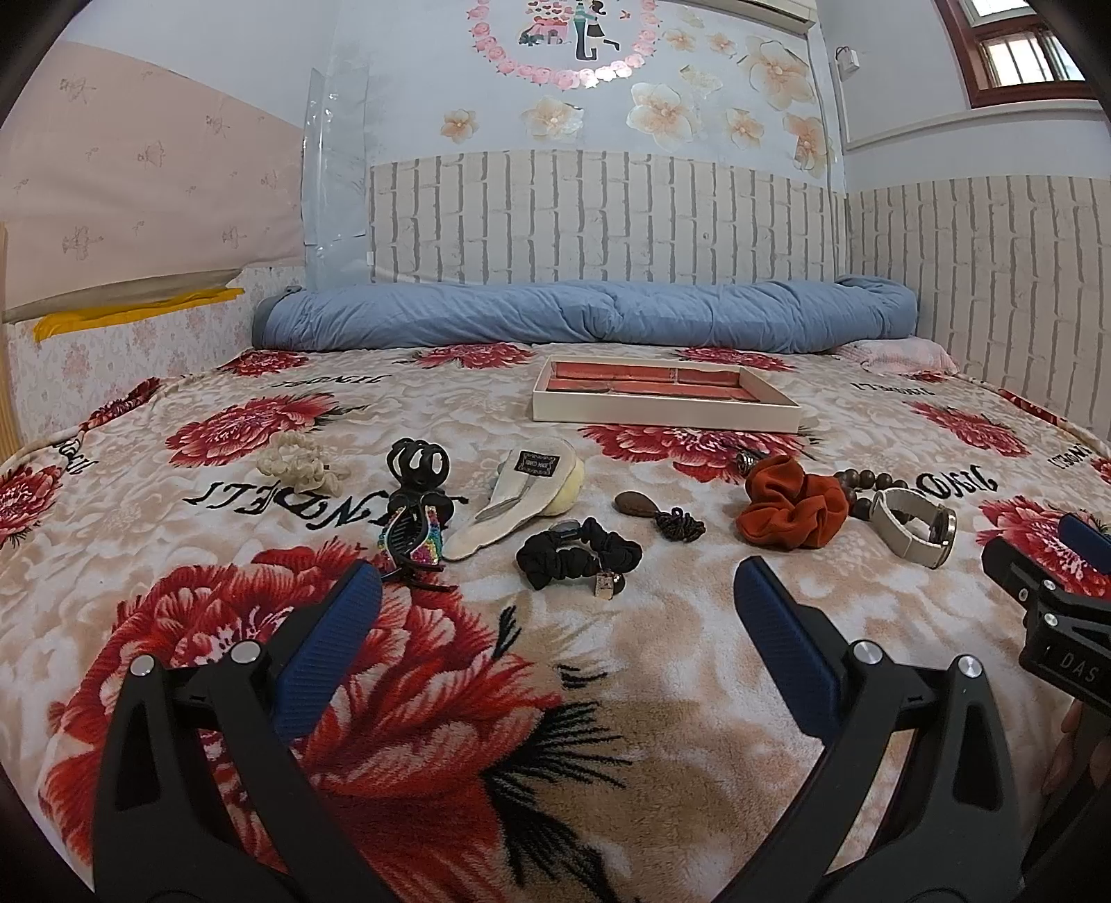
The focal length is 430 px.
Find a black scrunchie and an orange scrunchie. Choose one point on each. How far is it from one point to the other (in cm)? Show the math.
Black scrunchie: pixel (541, 559), depth: about 22.7 cm
Orange scrunchie: pixel (796, 509), depth: about 24.0 cm
Offset in the image plane: about 16.2 cm
Depth offset = 24.0 - 22.7 = 1.3 cm
Straight-line distance = sqrt(offset in the image plane^2 + depth offset^2) = sqrt(16.2^2 + 1.3^2) = 16.3 cm
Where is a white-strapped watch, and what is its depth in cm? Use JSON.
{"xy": [889, 503], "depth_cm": 26.6}
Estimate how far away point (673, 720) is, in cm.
13.7
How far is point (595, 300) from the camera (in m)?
1.028
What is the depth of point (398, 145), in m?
1.180
